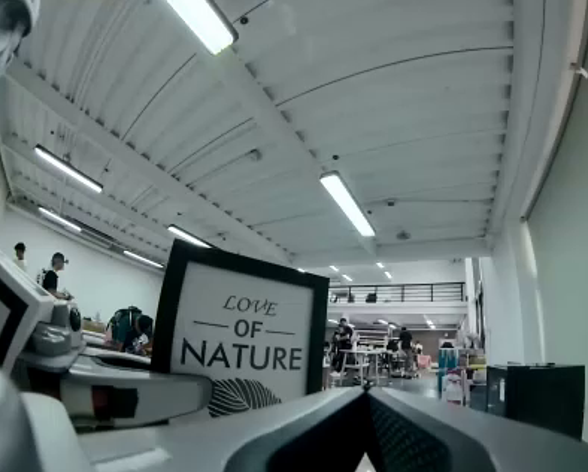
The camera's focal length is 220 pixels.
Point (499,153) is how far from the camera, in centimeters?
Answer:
151.4 centimeters
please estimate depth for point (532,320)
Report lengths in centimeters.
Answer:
120.6 centimeters
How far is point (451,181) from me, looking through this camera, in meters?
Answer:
2.026 meters
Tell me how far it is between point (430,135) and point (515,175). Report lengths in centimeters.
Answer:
91.4 centimeters
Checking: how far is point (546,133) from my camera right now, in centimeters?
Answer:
90.8 centimeters
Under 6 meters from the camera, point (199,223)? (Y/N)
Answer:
Y
